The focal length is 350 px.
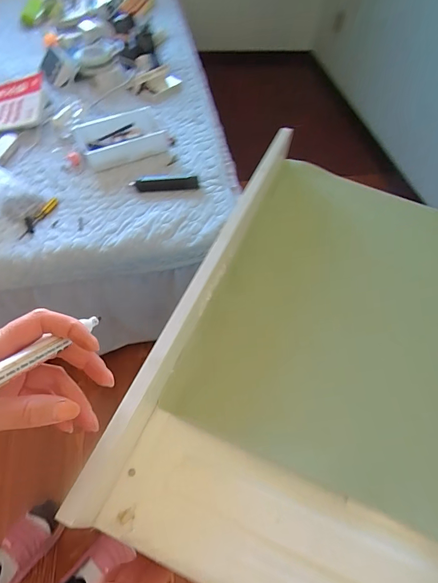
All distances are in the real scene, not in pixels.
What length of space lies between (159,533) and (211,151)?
0.91 m

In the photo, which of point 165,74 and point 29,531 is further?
point 165,74

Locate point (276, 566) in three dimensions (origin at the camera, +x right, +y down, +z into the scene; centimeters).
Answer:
(4.2, 19.8, 24.9)

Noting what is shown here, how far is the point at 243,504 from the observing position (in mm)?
268

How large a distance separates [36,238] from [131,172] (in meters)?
0.29

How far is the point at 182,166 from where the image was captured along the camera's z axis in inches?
35.98

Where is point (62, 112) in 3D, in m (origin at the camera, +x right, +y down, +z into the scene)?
(-0.448, -0.512, 0.989)

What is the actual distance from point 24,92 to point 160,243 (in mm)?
710

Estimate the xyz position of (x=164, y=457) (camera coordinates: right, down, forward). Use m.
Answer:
(-0.045, 0.137, 0.285)

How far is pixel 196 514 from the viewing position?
10.31 inches

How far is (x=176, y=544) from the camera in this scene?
250 millimetres

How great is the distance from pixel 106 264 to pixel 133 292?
0.09 metres

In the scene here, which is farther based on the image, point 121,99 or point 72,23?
point 72,23

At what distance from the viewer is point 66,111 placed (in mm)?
986

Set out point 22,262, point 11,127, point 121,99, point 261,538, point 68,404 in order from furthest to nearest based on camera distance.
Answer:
point 121,99 > point 11,127 > point 22,262 > point 261,538 > point 68,404

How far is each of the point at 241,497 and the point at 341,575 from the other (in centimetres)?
8.6

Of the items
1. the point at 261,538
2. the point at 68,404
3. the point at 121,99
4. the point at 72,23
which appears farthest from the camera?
the point at 72,23

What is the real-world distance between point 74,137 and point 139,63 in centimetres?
45.2

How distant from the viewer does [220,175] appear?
90.0 cm

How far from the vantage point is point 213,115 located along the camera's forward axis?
3.536 ft

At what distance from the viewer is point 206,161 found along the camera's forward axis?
3.047 feet

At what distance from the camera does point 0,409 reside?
0.20 metres
